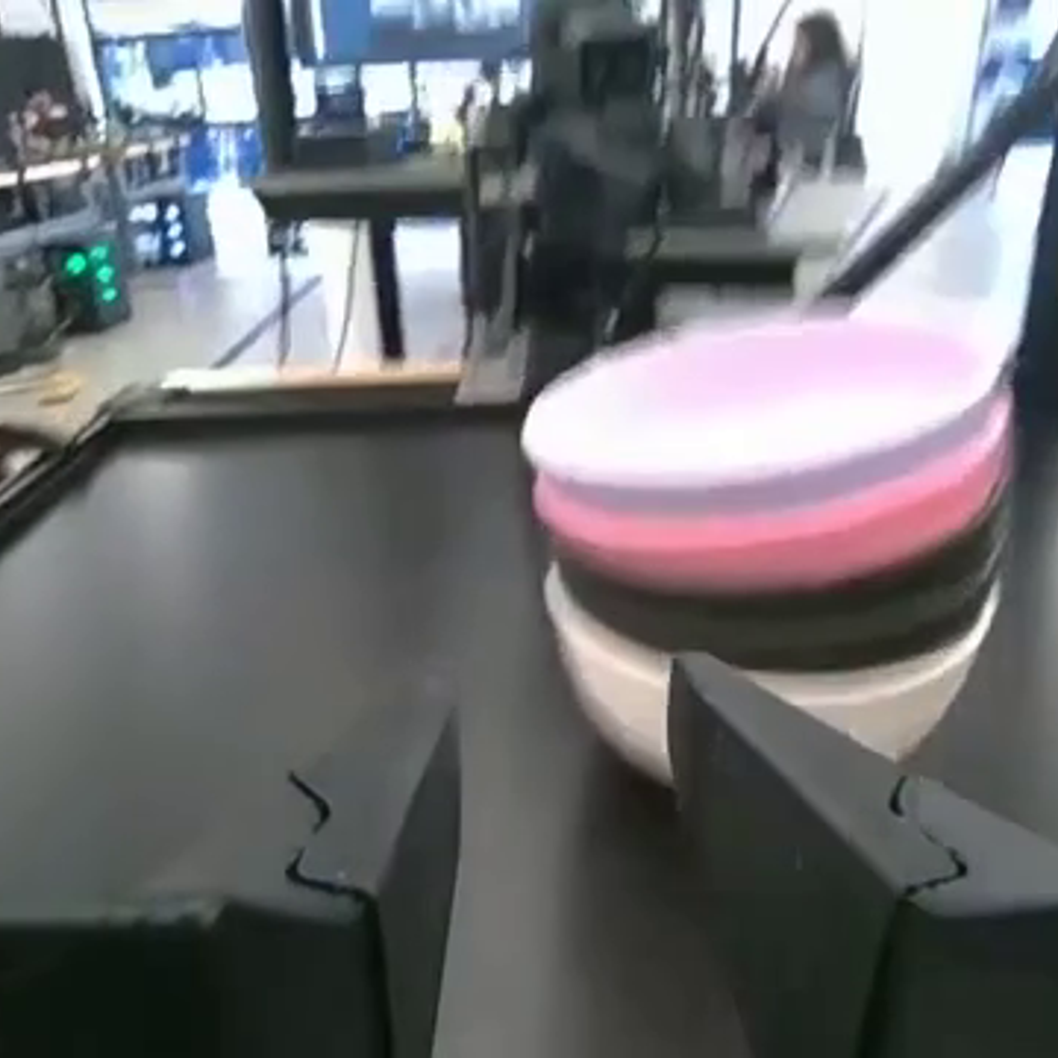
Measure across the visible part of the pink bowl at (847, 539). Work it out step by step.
Actual size: about 12.2 cm
Edge pixels: (570, 551), (1002, 477)
Apparent size = sqrt((1002 - 570)^2 + (551 - 477)^2) = 438 px
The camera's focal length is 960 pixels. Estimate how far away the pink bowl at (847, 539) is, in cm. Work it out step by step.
Distance = focal length * actual size / apparent size = 960 * 12.2 / 438 = 26.7 cm
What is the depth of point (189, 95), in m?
5.160
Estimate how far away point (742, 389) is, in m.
0.370
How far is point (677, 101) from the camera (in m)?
0.574
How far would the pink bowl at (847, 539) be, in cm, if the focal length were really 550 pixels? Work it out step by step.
Distance = focal length * actual size / apparent size = 550 * 12.2 / 438 = 15.3 cm
